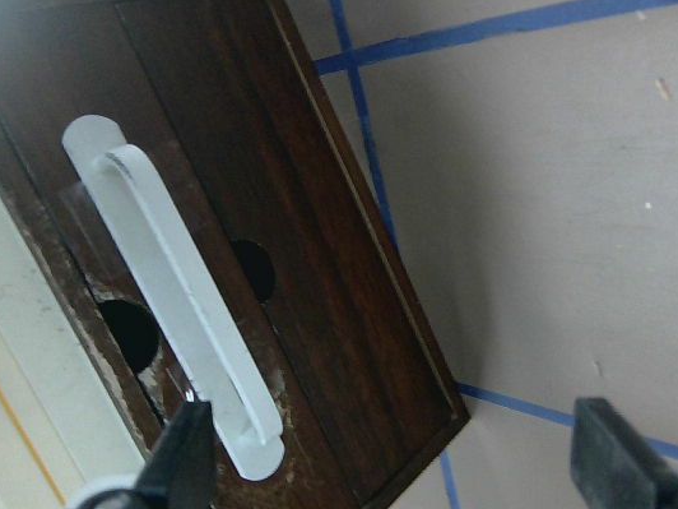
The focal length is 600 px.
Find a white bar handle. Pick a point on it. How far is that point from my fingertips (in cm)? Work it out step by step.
Where the fingertips would meet: pixel (392, 406), depth: about 15.9 cm
White bar handle: pixel (125, 186), depth: about 28.3 cm
Forward = object depth - fingertip depth = 28.3 - 15.9 = 12.4 cm
Right of the fingertips: about -11.8 cm
Down from the fingertips: about -7.4 cm
Straight-line distance = sqrt(forward^2 + right^2 + down^2) = sqrt(12.4^2 + (-11.8)^2 + (-7.4)^2) = 18.6 cm
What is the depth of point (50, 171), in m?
0.28
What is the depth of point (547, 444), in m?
0.40
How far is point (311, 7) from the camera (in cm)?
37.0
